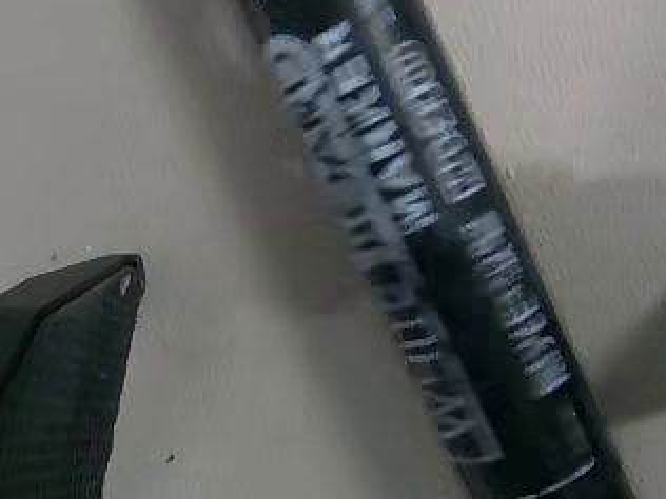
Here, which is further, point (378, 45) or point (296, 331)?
point (296, 331)

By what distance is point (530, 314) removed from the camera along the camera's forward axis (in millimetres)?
87

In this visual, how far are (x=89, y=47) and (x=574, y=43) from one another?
0.058 m

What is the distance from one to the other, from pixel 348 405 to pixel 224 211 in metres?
0.029

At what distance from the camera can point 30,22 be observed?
3.91 inches

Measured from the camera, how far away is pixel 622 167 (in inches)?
3.88

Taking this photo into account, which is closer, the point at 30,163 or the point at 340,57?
the point at 340,57

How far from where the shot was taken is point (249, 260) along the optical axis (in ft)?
0.336

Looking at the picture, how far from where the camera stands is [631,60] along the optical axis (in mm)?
96

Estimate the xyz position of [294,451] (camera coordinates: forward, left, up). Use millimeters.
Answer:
(106, 5, -25)

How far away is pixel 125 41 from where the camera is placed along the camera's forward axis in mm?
99

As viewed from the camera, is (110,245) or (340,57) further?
(110,245)

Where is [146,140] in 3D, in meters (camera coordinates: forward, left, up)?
(0.101, 0.022, 0.013)

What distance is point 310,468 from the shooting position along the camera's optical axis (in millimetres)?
106

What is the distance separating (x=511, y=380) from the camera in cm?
8.6

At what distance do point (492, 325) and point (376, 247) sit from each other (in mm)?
14

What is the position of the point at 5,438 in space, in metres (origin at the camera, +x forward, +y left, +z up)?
(0.068, 0.026, -0.015)

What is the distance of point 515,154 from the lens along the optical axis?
9.9cm

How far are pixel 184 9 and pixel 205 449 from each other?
54 mm

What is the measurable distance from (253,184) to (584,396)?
4.5 cm

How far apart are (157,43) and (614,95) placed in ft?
0.179
